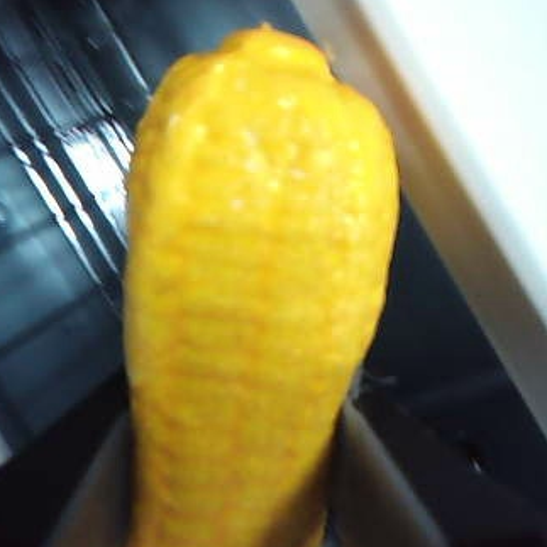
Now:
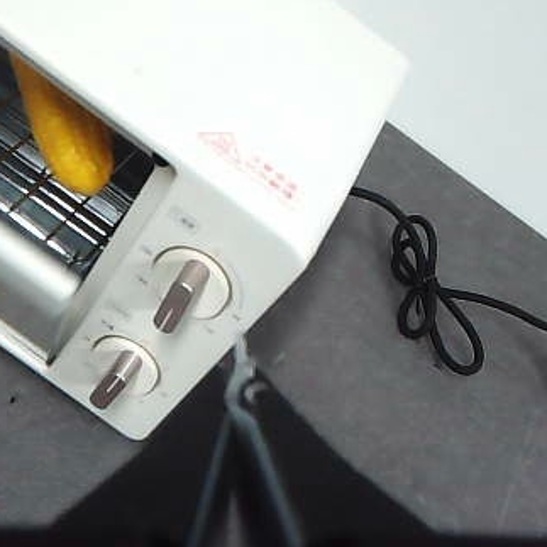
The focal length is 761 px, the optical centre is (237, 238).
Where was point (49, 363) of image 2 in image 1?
out of view
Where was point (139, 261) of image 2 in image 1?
out of view
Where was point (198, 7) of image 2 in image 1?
out of view
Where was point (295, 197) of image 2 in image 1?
out of view
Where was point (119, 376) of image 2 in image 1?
out of view
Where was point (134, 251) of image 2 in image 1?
out of view
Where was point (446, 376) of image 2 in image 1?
out of view
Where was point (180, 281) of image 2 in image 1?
out of view
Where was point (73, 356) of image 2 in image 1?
out of view
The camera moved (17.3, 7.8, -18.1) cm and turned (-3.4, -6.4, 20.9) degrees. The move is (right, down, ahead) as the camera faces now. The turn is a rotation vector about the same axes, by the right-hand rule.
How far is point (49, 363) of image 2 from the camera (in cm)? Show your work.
In image 1: out of view, so can't triangulate
Depth by eye ≈ 40.4 cm
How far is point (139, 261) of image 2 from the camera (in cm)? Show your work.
In image 1: out of view, so can't triangulate
Depth by eye ≈ 33.2 cm
